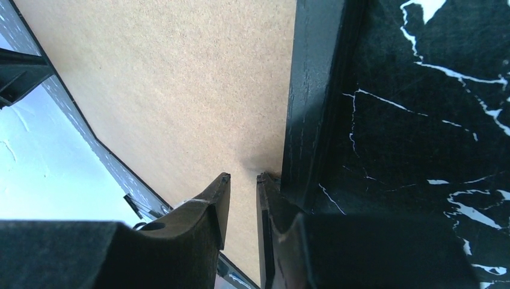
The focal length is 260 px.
What is the depth gap between the gripper fingertips and the board at (x=180, y=78), along the approach direction only, in meters? Return JSON.
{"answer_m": 0.049}
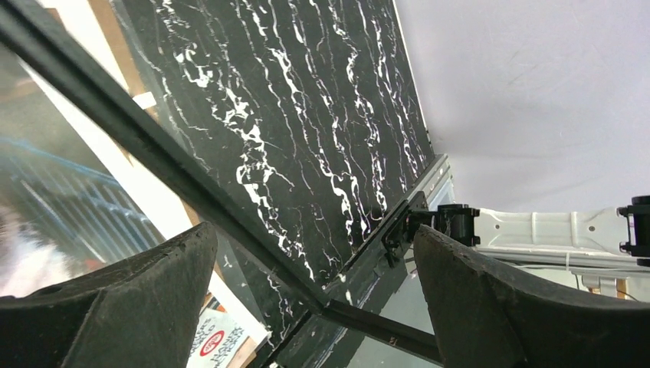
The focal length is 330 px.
What is the depth gap between the gripper fingertips and the white book cover at (x=216, y=342), along the approach direction only, in meters? Return JSON.
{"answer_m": 0.012}
